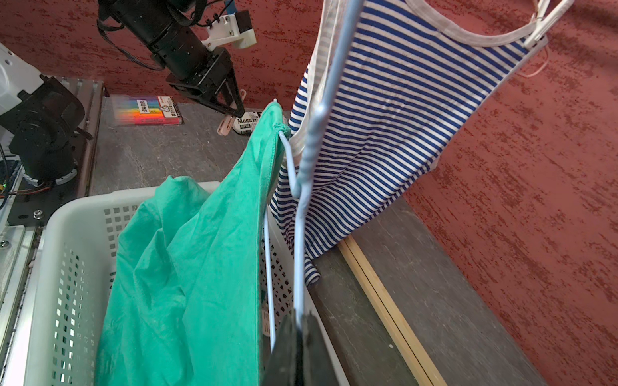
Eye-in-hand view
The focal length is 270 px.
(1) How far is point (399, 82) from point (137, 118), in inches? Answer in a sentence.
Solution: The segment joining point (399, 82) and point (137, 118) has a length of 21.9 in.
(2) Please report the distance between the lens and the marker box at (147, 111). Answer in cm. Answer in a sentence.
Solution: The distance from the camera to the marker box at (147, 111) is 60.6 cm.
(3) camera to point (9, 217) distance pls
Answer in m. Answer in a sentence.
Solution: From where the picture was taken, point (9, 217) is about 0.364 m away.
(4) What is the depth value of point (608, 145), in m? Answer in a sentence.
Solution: In camera coordinates, point (608, 145) has a depth of 0.438 m.
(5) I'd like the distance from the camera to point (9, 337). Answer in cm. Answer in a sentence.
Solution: The z-distance from the camera to point (9, 337) is 30.1 cm.
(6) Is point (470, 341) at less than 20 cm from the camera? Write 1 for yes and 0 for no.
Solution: 0
